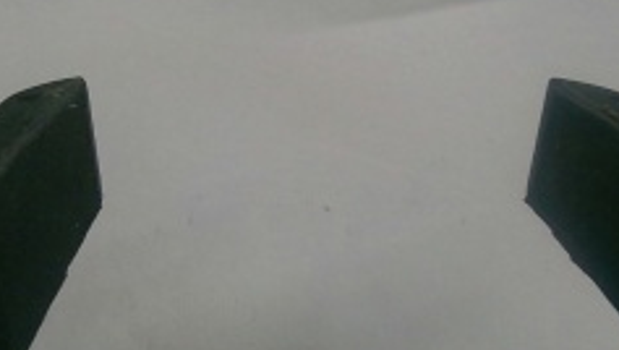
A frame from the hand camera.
camera range gap the surface at (254, 173) over the surface at (113, 272) (centimeters) = 3.3
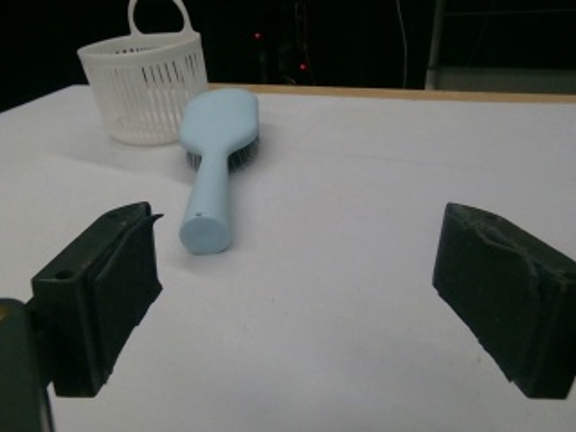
camera range gap the surface at (76, 175) over the surface at (155, 413) (centimeters) = 19.5
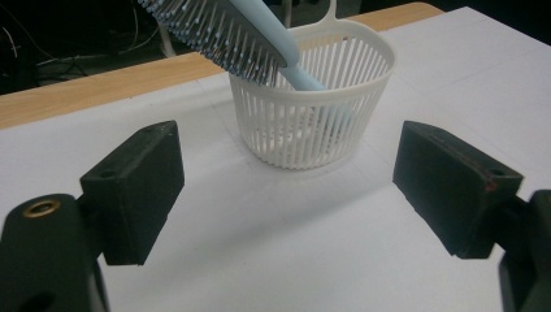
camera range gap the surface at (261, 281) over the surface at (200, 37) (centimeters) = 4.4
